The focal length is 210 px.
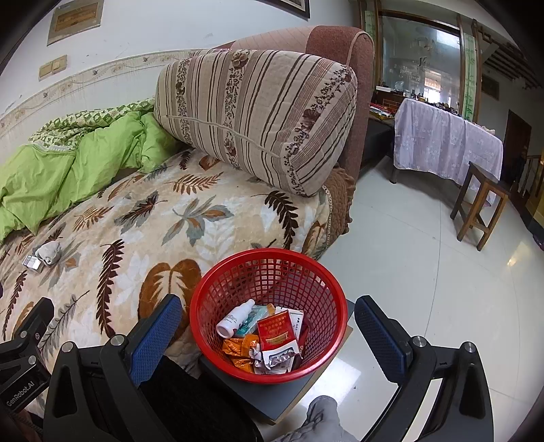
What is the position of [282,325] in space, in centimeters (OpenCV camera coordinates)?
(2.1, 14.1, 30.3)

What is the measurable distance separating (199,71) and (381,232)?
1.13m

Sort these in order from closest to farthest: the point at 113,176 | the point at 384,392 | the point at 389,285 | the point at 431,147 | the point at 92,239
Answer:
1. the point at 92,239
2. the point at 384,392
3. the point at 113,176
4. the point at 389,285
5. the point at 431,147

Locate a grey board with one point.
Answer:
[272, 398]

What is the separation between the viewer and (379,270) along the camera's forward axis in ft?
2.77

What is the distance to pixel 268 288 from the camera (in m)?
0.38

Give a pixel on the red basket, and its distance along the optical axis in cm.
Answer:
[269,272], 36.1 cm

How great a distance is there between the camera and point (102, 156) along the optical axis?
1.862ft

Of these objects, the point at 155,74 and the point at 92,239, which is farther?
the point at 155,74

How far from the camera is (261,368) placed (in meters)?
0.27

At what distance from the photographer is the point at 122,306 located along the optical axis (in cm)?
25.4

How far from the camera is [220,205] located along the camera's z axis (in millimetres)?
459

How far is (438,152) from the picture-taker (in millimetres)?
1118

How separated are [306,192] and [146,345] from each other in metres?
0.45

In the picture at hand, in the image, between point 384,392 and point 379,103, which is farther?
point 379,103

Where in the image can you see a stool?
(483, 204)

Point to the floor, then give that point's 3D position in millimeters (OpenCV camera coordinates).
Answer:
(425, 272), at (773, 185, 804)

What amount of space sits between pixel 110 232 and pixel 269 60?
1.781 feet

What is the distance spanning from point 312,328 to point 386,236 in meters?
0.91

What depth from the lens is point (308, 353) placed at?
0.934 ft

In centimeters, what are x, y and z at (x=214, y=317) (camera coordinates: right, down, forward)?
(-8.6, 13.1, 30.7)
